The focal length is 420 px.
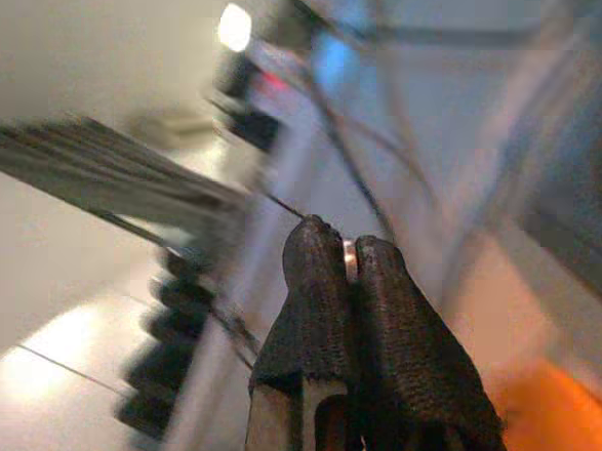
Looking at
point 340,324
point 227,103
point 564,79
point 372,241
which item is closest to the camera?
point 340,324

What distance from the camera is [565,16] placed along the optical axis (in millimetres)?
370

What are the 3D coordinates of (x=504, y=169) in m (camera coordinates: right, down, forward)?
(0.210, -0.058, 0.419)

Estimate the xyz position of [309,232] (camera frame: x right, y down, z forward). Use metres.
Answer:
(0.002, 0.001, 0.091)

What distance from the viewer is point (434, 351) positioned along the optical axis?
2.37 inches

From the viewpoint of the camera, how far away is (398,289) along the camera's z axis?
7.1 cm

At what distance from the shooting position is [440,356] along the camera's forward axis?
0.060 meters

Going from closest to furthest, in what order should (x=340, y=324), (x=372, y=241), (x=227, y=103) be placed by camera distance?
(x=340, y=324), (x=372, y=241), (x=227, y=103)

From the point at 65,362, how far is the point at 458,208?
0.807 m

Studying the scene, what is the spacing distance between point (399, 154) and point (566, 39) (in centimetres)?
18.3

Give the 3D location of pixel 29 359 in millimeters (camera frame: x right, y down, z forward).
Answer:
(-533, 263, 818)

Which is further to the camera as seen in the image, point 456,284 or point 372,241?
point 456,284

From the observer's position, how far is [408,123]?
1.389ft

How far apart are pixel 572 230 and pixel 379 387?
0.977 ft

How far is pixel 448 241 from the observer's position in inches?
17.70

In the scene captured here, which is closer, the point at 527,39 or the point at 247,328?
the point at 527,39

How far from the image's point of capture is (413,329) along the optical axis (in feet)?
0.207

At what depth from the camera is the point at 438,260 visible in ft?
1.500

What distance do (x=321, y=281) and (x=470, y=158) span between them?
0.404m

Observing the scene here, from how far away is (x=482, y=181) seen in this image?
16.87 inches

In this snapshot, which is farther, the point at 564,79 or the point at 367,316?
the point at 564,79

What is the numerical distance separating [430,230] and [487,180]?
79 mm
